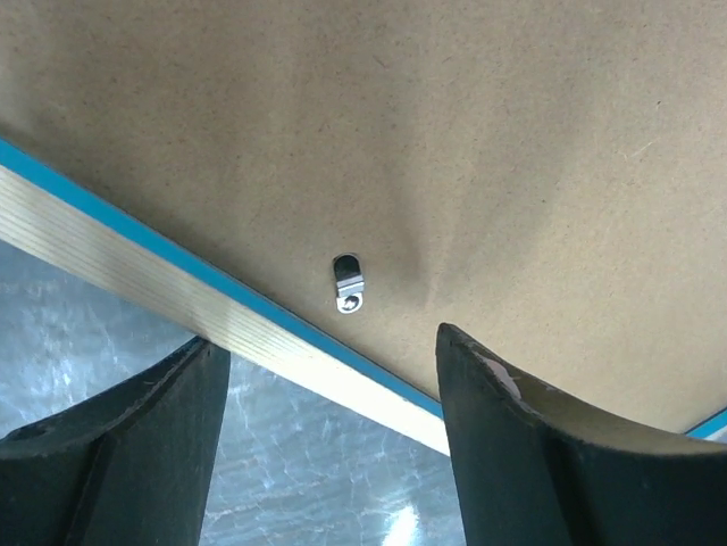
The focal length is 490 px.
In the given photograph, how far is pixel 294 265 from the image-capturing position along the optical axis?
0.14m

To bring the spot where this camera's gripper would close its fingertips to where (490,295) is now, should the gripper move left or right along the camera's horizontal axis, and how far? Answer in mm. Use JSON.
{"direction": "right", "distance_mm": 54}

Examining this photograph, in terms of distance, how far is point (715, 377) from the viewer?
28.4 centimetres

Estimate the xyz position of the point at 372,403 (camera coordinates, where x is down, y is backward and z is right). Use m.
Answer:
(0.049, -0.187, 0.003)

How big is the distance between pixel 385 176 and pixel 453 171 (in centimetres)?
2.0

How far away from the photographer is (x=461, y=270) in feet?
0.53

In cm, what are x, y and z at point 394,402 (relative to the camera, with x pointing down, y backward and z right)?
(5.0, -19.0, 1.2)

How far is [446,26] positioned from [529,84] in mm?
29

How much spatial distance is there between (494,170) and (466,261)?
0.108ft

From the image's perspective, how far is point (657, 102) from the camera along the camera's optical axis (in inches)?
5.55

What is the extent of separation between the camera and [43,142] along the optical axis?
0.10m

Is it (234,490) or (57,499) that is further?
(234,490)

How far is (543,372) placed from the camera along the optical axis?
8.72 inches

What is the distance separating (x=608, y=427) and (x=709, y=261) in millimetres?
165

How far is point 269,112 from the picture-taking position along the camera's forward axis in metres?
0.11

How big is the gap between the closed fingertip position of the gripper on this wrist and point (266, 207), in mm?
45

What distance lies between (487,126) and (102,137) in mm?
93

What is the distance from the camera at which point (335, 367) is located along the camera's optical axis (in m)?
0.17

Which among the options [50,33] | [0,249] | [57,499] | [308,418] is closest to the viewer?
[57,499]

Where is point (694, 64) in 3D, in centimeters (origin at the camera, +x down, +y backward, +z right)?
(-5.6, -13.6, 8.9)

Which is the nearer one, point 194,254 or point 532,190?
point 194,254

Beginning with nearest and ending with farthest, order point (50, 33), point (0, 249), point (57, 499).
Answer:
point (57, 499)
point (50, 33)
point (0, 249)

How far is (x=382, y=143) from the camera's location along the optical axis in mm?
123

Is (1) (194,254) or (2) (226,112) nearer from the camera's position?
(2) (226,112)

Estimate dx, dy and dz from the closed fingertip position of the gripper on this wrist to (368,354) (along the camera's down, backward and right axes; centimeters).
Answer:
(1.1, -3.0, 1.1)

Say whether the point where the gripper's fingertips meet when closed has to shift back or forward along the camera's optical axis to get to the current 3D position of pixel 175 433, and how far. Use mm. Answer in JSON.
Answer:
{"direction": "back", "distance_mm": 53}

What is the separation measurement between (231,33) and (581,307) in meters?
0.16
